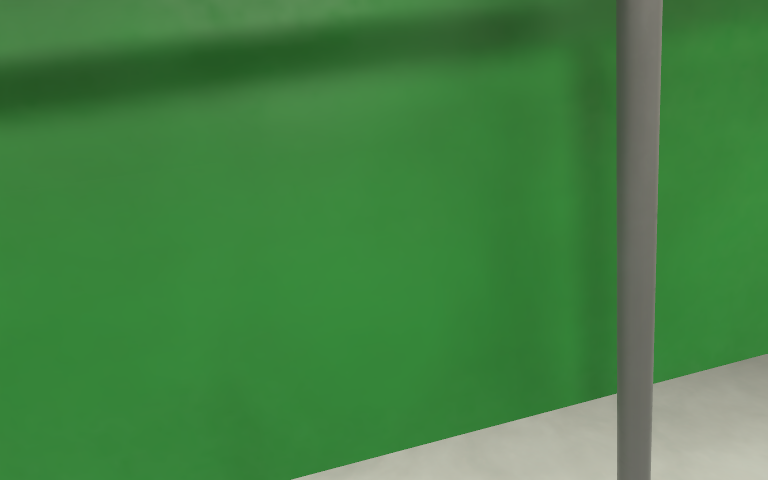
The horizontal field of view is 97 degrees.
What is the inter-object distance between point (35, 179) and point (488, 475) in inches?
81.52

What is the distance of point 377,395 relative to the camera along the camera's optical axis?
773 millimetres

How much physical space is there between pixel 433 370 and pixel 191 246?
57.4 cm

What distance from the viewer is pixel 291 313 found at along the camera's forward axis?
0.704 m

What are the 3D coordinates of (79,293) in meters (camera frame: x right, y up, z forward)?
(-0.565, -0.099, 0.633)

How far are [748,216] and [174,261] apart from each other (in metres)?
1.303

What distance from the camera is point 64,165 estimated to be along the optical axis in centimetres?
58.8

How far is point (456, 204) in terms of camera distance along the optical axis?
0.711 meters

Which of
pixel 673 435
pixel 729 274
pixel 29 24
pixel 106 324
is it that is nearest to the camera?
pixel 29 24

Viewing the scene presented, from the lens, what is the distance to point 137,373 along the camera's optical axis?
680 millimetres

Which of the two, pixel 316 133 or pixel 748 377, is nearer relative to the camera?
pixel 316 133

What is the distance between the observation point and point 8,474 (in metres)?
0.680

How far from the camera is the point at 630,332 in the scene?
25.24 inches

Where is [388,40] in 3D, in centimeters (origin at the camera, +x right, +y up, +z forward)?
(0.8, 36.7, 62.8)

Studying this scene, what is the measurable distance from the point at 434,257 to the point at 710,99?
0.705 m

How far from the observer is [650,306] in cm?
61.9

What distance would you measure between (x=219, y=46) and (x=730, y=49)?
1045 mm

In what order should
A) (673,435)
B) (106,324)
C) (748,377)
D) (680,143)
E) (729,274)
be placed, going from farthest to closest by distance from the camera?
(748,377) > (673,435) > (729,274) > (680,143) > (106,324)

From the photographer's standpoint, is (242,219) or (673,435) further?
(673,435)

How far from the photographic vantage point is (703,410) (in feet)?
6.266

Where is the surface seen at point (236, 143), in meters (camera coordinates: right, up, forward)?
(-0.269, 0.176, 0.623)

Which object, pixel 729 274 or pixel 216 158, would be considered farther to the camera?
pixel 729 274

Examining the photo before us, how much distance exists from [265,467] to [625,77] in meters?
1.035
